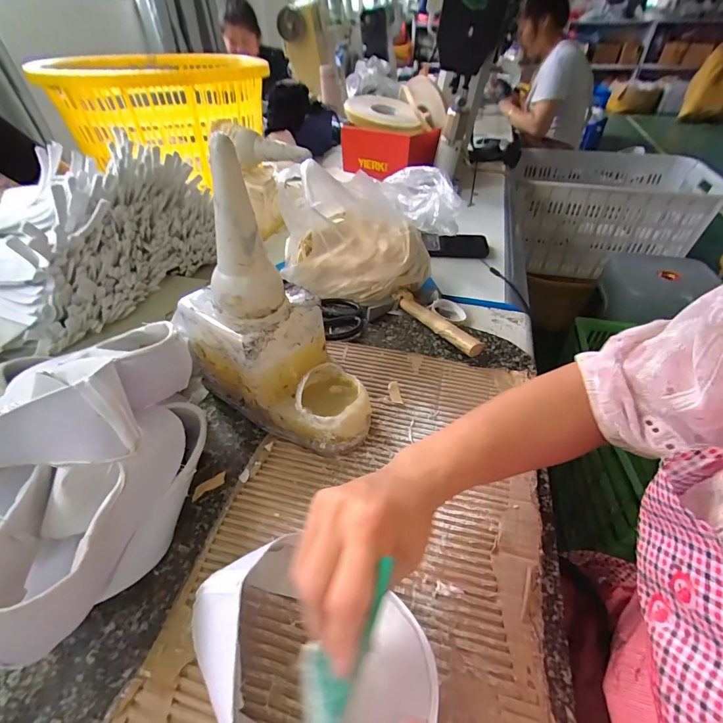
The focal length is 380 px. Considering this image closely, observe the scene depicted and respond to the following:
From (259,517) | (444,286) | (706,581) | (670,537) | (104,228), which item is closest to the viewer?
(706,581)

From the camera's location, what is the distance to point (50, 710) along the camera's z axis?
0.245m

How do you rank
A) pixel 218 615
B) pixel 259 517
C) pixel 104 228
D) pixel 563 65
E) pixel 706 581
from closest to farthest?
pixel 706 581, pixel 218 615, pixel 259 517, pixel 104 228, pixel 563 65

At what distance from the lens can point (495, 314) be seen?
0.615m

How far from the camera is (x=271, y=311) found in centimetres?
36.8

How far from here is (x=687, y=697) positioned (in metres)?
0.183

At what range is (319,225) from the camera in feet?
1.784

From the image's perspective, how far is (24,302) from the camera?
0.456 metres

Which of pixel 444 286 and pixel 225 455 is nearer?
pixel 225 455

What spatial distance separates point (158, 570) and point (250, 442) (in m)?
0.135

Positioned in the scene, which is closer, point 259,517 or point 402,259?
point 259,517

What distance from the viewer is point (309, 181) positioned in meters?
0.552

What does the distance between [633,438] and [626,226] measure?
5.005ft

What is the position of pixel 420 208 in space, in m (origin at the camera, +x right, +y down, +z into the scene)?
(0.108, -0.280, 0.697)

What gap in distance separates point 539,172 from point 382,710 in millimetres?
2022

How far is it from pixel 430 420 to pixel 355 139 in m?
0.887

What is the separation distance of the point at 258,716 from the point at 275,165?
81.5 cm

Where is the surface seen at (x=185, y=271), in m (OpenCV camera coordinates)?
(-0.312, -0.159, 0.676)

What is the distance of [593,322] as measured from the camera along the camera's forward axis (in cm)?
120.5

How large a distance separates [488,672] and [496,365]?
0.327 metres

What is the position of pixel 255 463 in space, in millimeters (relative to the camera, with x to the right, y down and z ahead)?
(-104, 100, 374)

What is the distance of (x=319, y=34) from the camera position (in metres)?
1.536

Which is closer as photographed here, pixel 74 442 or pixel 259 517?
pixel 74 442
